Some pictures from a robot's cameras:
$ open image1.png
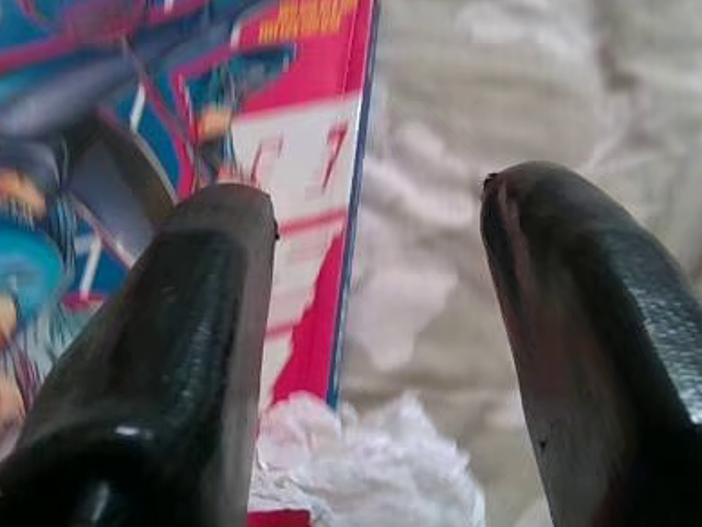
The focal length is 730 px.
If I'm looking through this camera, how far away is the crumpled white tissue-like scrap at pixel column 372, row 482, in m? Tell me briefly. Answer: Depth: 0.180 m.
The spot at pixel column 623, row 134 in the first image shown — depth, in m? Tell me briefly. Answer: It's 0.250 m away.
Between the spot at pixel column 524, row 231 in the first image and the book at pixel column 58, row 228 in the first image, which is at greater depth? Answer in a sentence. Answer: I think the book at pixel column 58, row 228 in the first image.
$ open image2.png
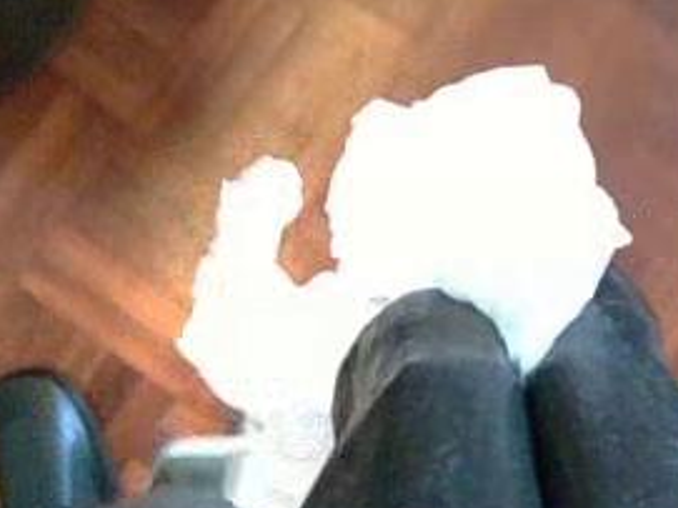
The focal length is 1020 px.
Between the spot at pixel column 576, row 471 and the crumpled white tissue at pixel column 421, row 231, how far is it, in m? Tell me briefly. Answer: Around 0.034 m.
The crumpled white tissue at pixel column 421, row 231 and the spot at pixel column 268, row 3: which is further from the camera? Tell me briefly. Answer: It's the spot at pixel column 268, row 3.
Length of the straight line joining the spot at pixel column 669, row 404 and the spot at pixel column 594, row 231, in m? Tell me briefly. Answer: That's roughly 0.023 m.
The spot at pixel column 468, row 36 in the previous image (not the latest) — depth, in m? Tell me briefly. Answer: Approximately 0.266 m.
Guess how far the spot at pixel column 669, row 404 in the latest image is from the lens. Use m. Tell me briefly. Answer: Roughly 0.070 m from the viewpoint.
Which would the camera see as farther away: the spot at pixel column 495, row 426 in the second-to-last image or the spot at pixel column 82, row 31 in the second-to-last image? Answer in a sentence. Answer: The spot at pixel column 82, row 31 in the second-to-last image sits farther back.
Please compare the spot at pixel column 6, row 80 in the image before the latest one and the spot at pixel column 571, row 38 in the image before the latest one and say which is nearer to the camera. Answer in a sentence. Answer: The spot at pixel column 6, row 80 in the image before the latest one is closest.
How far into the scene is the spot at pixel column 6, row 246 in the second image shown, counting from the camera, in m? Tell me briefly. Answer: It's about 0.667 m away.
